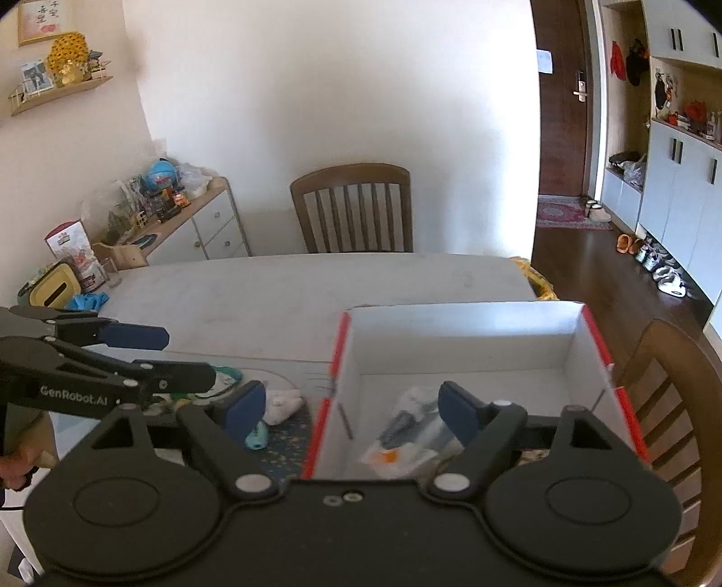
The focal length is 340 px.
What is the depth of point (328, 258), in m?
0.691
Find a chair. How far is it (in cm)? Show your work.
Position in the image: (356, 208)
Opposite edges: (294, 208), (411, 207)
Size in the image = sqrt((411 - 294)**2 + (208 - 207)**2) = 117 px
Real size ~ 44.0 cm
Distance from the camera = focal length * real size / size in the image = 340 * 44.0 / 117 = 127.9 cm
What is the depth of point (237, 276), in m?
0.698
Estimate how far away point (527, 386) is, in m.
0.371
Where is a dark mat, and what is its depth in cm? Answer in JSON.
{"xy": [289, 438], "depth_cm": 37.7}
